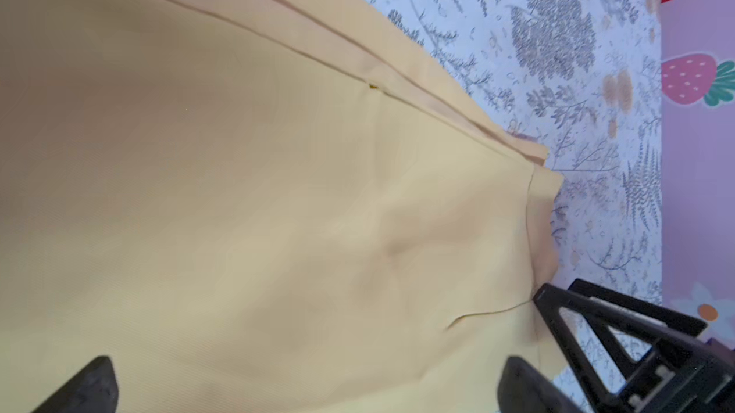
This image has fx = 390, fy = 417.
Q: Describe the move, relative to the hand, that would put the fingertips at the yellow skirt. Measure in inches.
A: left: 3.0 inches; up: 0.9 inches; forward: 3.0 inches
